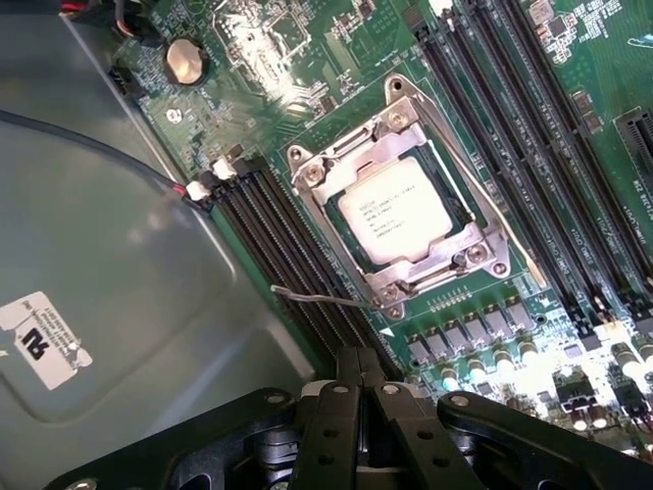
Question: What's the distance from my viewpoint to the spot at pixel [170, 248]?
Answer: roughly 19.3 cm

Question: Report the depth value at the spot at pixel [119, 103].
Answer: roughly 20.8 cm

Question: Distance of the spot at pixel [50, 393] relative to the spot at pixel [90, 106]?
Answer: roughly 13.4 cm

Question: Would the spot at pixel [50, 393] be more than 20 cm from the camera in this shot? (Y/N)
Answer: N

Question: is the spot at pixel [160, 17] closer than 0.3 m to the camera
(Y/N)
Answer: Y

